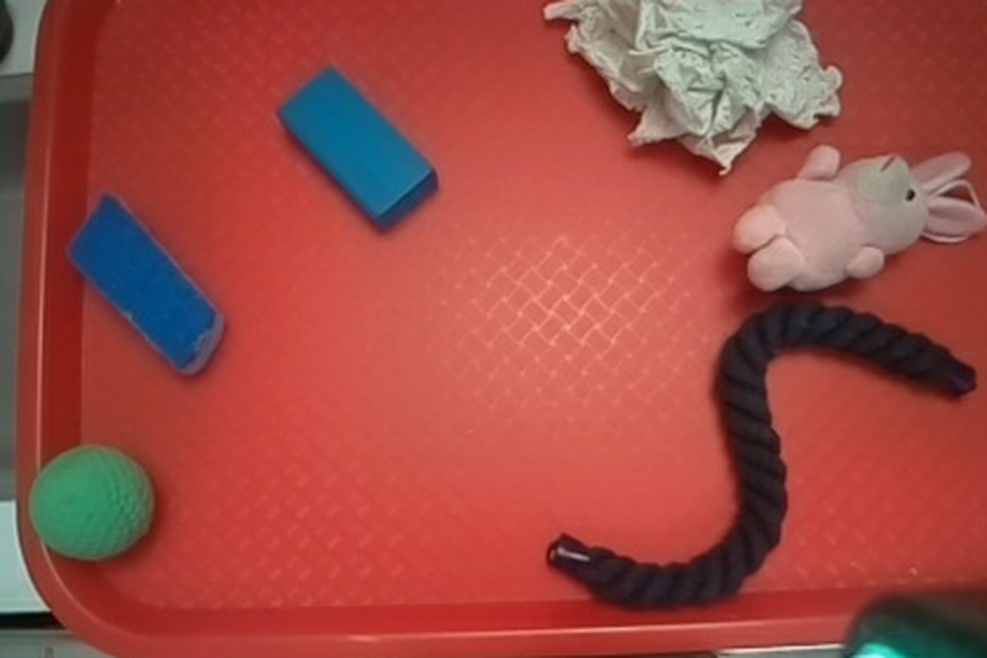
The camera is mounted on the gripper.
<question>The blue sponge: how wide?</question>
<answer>2.7 cm.</answer>
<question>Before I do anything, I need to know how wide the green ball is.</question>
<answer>4.2 cm.</answer>
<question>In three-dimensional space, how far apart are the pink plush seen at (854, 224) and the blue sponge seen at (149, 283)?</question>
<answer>25.6 cm.</answer>
